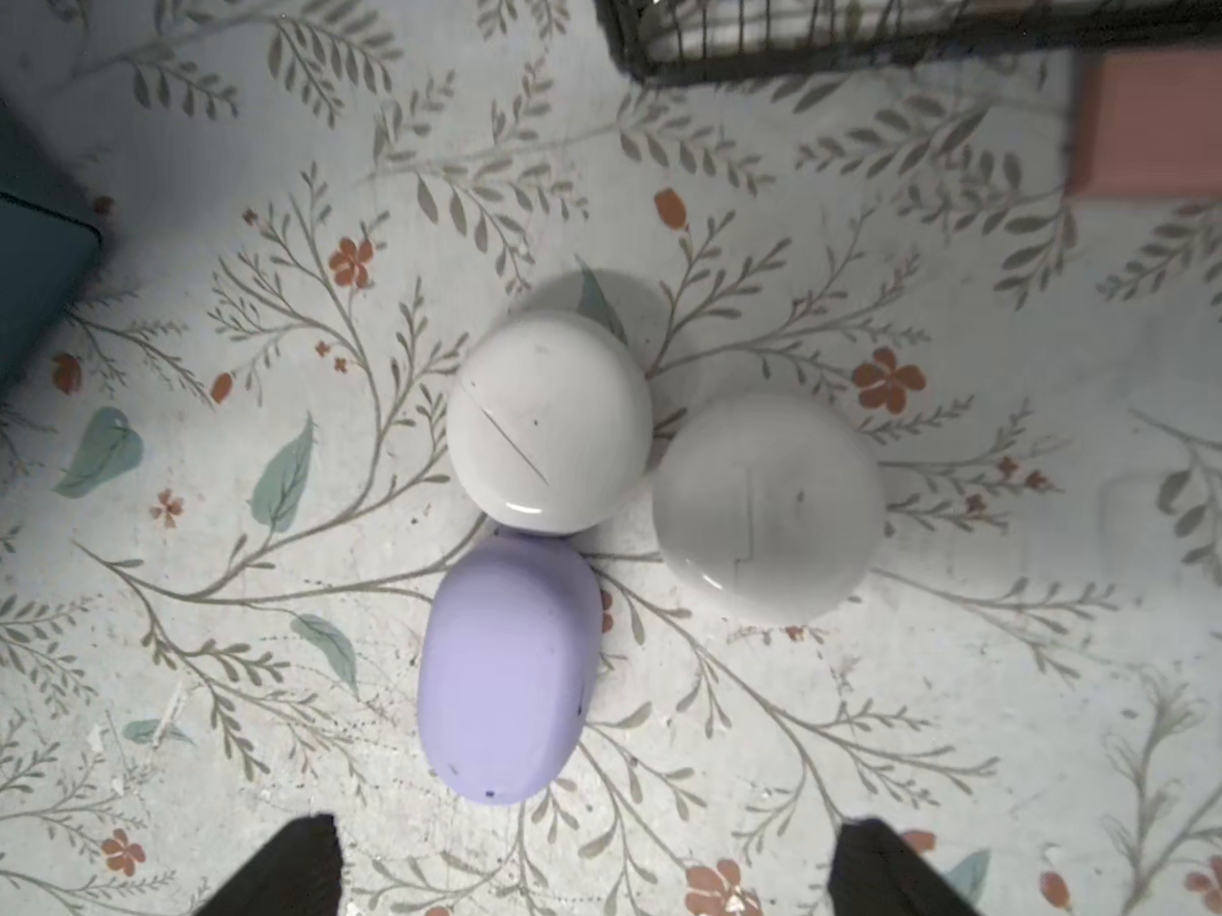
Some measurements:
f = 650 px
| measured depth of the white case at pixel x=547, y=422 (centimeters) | 15 |
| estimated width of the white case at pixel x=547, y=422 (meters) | 0.05 |
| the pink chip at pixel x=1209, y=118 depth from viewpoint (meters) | 0.13 |
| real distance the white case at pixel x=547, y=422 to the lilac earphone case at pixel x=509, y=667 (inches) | 2 |
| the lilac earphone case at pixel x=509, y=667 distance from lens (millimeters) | 144 |
